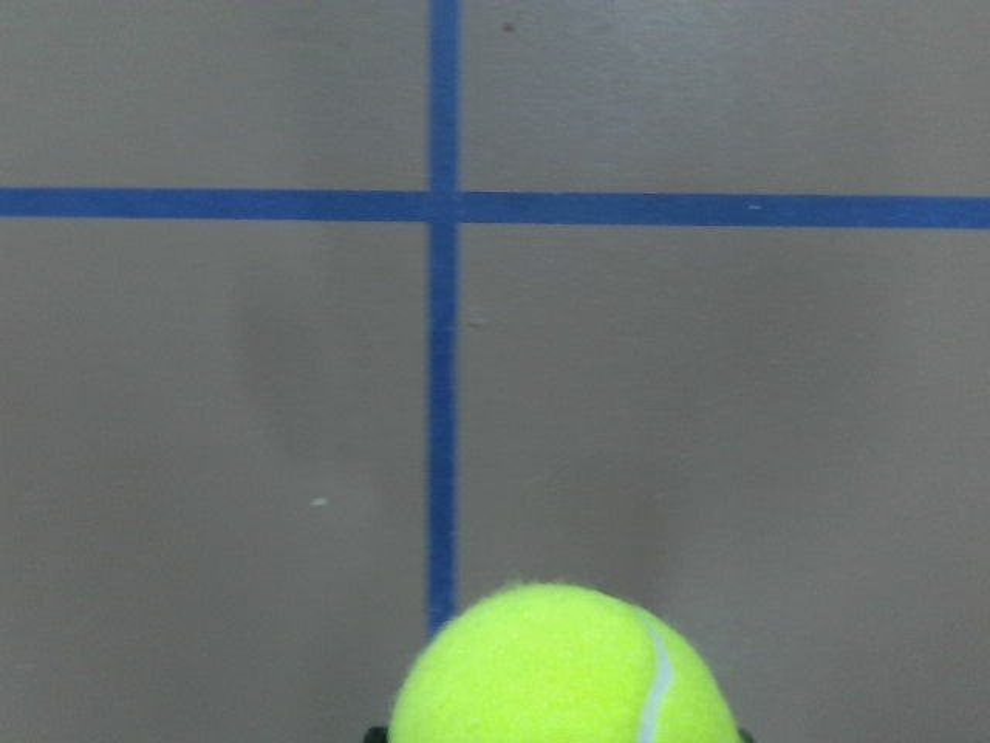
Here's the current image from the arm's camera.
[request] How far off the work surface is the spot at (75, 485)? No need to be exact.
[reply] 0 inches
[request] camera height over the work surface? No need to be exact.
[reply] 10 inches
